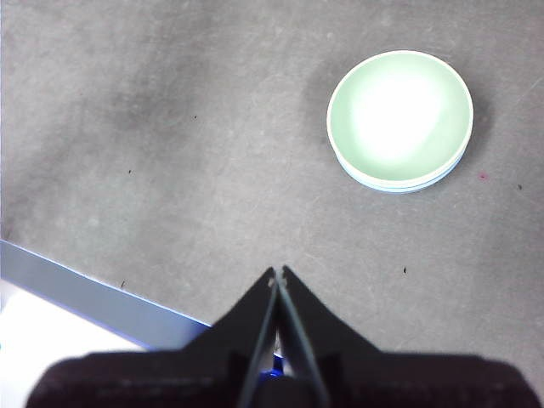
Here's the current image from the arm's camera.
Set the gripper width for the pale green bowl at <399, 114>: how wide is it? 13.5 centimeters
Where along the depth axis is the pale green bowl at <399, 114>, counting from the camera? 43.4 centimeters
